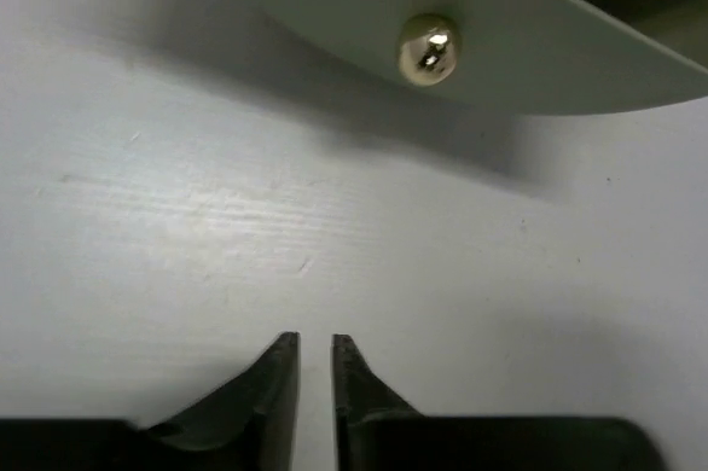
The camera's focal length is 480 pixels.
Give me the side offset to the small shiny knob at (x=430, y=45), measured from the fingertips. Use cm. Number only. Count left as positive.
-4

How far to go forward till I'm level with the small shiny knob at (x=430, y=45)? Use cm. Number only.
9

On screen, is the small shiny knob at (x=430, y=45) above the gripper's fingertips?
yes

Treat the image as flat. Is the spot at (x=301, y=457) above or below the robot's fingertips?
below

